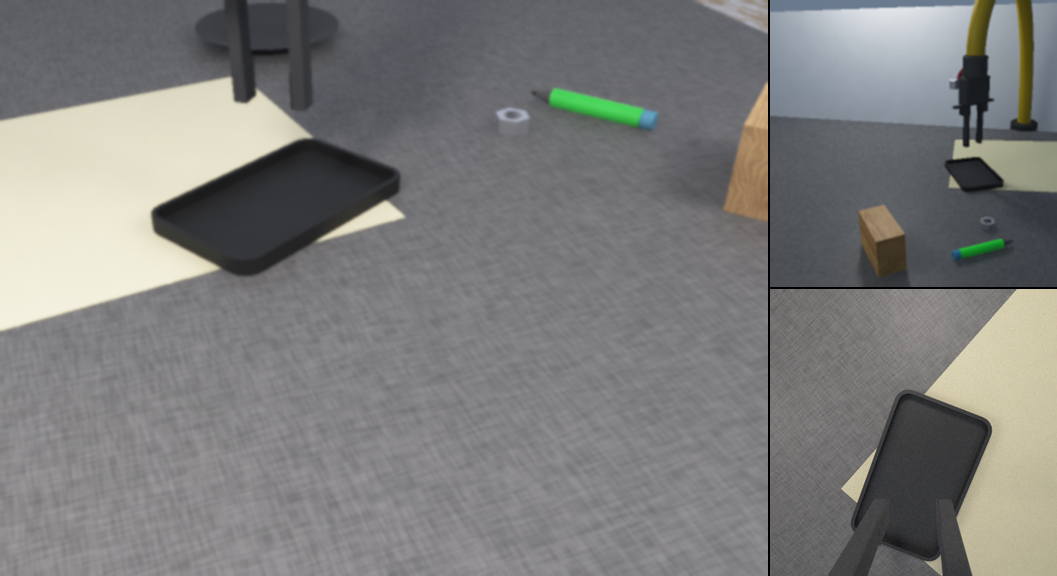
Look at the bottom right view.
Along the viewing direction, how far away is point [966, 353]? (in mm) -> Close to 196 mm.
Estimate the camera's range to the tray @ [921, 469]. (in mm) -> Maybe 208 mm.
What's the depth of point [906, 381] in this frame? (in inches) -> I'd estimate 8.0 in.
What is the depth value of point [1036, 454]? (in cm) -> The camera is 19.9 cm from point [1036, 454].
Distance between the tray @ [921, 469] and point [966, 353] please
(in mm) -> About 131 mm apart.
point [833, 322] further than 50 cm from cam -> No.
